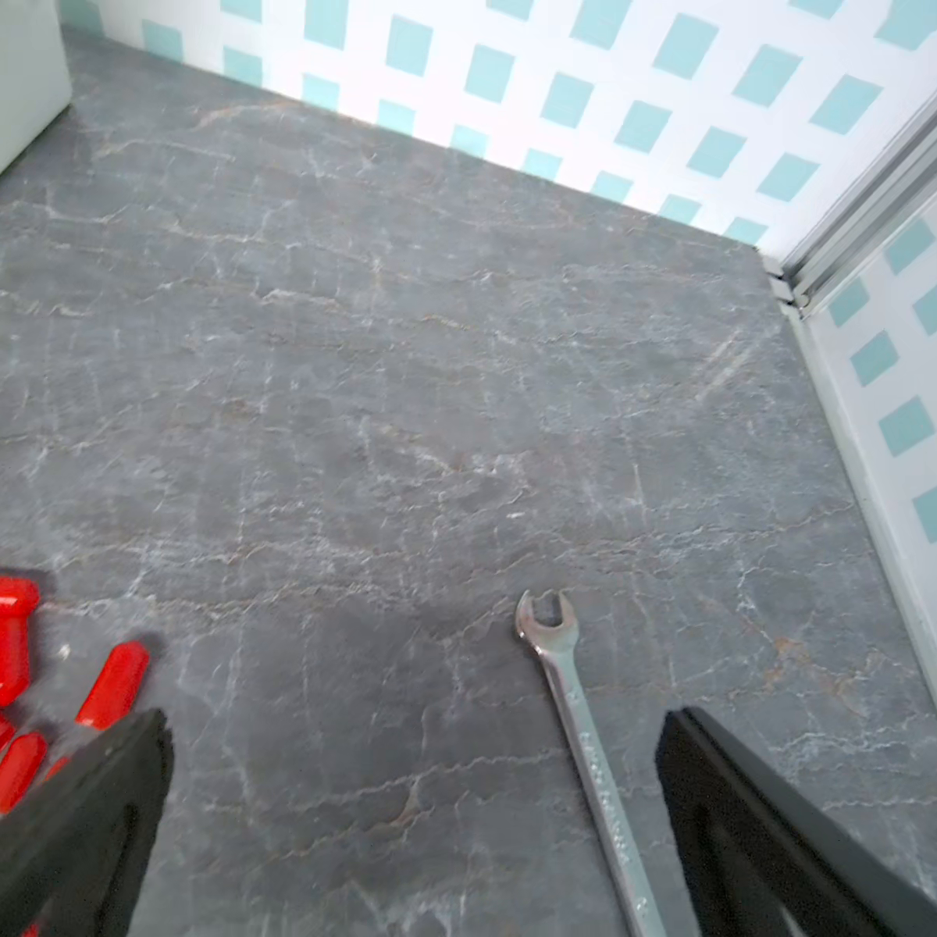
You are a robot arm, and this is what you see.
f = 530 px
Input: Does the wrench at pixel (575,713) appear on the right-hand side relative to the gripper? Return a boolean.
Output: true
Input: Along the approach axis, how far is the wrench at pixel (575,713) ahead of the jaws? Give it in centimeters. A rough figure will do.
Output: 7cm
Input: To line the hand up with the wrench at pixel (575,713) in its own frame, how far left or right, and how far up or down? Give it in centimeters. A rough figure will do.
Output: 6cm right, 8cm down
